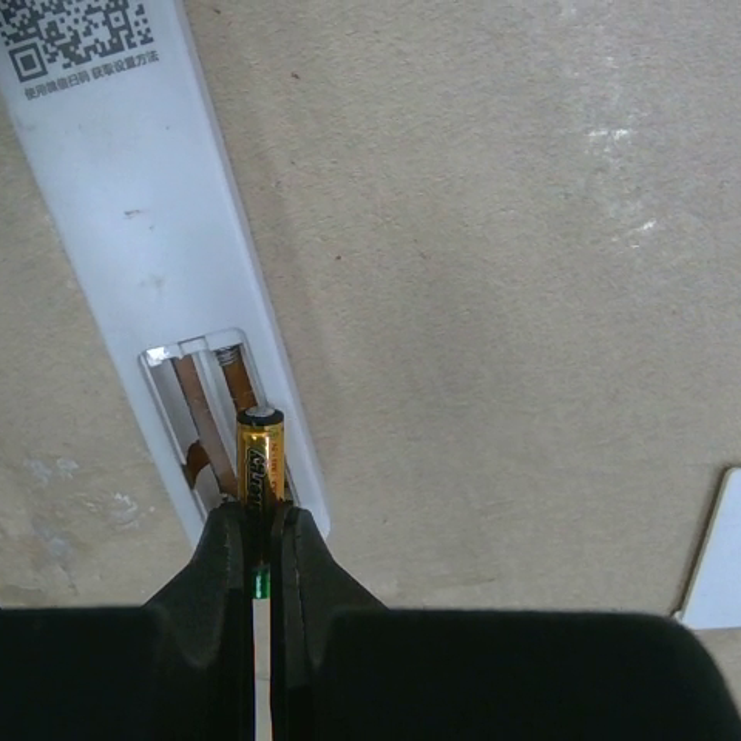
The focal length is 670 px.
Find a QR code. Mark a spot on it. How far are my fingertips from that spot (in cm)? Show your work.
Where the fingertips would meet: pixel (266, 498), depth ≈ 14.8 cm
QR code: pixel (64, 34), depth ≈ 11.4 cm
Forward = object depth - fingertip depth = 11.4 - 14.8 = -3.4 cm
Right of the fingertips ≈ -3.4 cm
Down from the fingertips ≈ -8.5 cm
Total distance = sqrt(forward^2 + right^2 + down^2) = sqrt((-3.4)^2 + (-3.4)^2 + (-8.5)^2) = 9.8 cm
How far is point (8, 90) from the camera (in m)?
0.117
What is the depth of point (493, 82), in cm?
13.9
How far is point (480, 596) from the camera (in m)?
0.205
